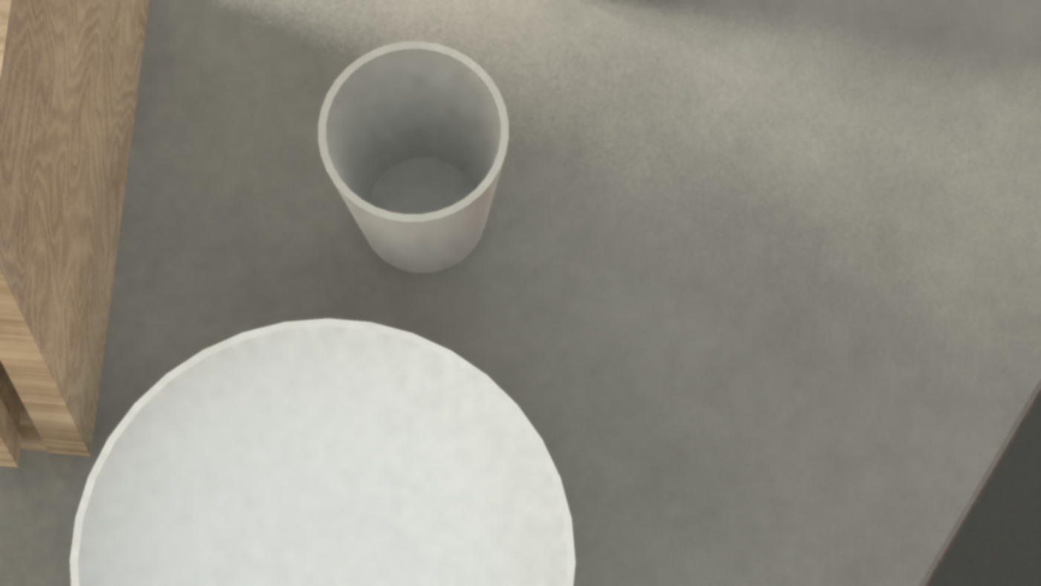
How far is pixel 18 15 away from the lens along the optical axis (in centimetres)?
132.0

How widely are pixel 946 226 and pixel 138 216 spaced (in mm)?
328

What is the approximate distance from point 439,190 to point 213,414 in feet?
0.45

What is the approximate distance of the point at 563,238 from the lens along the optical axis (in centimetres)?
159.3

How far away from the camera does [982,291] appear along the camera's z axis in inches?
62.36

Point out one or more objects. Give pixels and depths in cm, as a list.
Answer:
- cup [416, 151]: 159.4 cm

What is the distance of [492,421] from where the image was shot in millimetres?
1520

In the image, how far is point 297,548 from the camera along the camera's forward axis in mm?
1554

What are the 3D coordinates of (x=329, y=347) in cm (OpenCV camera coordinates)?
(-7.4, 2.1, 152.6)

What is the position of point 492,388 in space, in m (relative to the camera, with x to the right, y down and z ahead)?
(-0.011, 0.036, 1.500)

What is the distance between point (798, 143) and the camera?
5.260ft

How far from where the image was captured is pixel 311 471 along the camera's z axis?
1.56 metres

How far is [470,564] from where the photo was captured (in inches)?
60.83

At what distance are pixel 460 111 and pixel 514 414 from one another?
0.13 metres

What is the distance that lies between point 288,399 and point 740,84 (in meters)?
0.23
